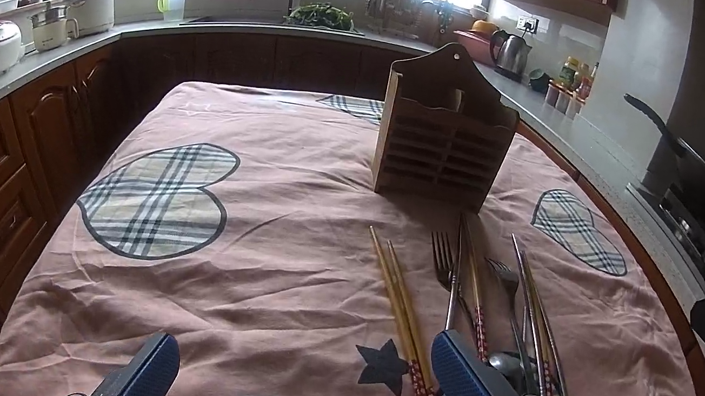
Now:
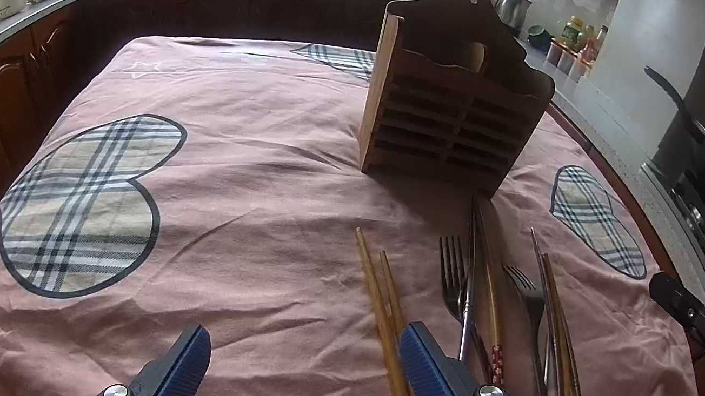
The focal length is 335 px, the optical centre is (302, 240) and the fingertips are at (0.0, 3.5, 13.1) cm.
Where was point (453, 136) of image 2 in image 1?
[443, 161]
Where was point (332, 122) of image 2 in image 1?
[351, 156]
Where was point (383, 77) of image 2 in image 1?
[388, 119]
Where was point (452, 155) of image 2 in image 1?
[442, 177]
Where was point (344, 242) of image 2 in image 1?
[361, 235]
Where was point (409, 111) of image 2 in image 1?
[408, 144]
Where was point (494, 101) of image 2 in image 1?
[475, 133]
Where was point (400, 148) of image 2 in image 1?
[402, 172]
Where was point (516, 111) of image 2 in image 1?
[490, 139]
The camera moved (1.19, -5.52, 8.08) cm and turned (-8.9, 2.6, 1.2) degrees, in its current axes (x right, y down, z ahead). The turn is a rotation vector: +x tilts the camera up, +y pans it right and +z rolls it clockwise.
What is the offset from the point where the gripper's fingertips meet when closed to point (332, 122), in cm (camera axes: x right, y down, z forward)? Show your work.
In image 1: (351, 156)
Lens distortion: too large to triangulate
Depth by eye ≈ 32.5 cm
Right of the camera ≈ 3.0 cm
Down from the camera ≈ -12.0 cm
From the fingertips = (right, down, depth) - fingertips = (3.0, -12.0, 32.5) - (0.0, 3.5, 13.1) = (3.0, -15.5, 19.4) cm
Between the fingers? no
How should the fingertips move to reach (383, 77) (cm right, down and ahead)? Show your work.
In image 1: (388, 119)
Lens distortion: too large to triangulate
Depth by eye ≈ 22.7 cm
Right of the camera ≈ 6.2 cm
Down from the camera ≈ -12.4 cm
From the fingertips = (right, down, depth) - fingertips = (6.2, -12.4, 22.7) - (0.0, 3.5, 13.1) = (6.2, -15.9, 9.6) cm
Between the fingers? no
